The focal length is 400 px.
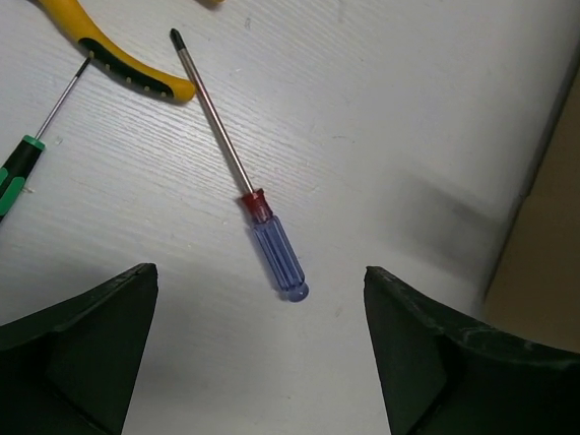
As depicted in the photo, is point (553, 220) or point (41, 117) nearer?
point (41, 117)

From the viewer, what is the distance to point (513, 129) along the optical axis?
32.6 cm

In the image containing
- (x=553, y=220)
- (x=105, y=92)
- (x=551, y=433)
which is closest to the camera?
(x=551, y=433)

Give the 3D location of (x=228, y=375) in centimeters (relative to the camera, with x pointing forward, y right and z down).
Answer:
(24.3, -3.9, 9.8)

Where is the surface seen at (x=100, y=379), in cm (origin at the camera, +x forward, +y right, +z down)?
(10.0, -5.0, 4.2)

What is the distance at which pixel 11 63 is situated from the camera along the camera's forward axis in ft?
0.62

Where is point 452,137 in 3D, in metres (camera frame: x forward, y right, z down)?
(0.301, 0.120, -0.059)

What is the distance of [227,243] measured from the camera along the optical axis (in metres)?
0.24

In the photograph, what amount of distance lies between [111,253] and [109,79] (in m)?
0.09

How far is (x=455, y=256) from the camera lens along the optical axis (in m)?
0.31

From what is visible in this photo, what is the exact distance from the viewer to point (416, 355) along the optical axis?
9.4 centimetres

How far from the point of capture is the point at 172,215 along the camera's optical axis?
0.735 ft

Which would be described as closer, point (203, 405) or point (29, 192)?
point (29, 192)

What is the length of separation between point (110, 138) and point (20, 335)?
153 millimetres

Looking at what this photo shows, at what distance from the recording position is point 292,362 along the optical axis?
260mm

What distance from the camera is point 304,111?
25.3 centimetres

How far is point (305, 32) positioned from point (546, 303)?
240 millimetres

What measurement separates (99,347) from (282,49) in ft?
0.67

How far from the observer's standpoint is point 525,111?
33.0 cm

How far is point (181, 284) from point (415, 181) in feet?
0.58

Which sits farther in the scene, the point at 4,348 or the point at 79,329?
the point at 79,329

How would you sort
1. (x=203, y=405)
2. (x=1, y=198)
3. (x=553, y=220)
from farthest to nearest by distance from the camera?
(x=553, y=220)
(x=203, y=405)
(x=1, y=198)

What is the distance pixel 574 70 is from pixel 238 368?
0.36m
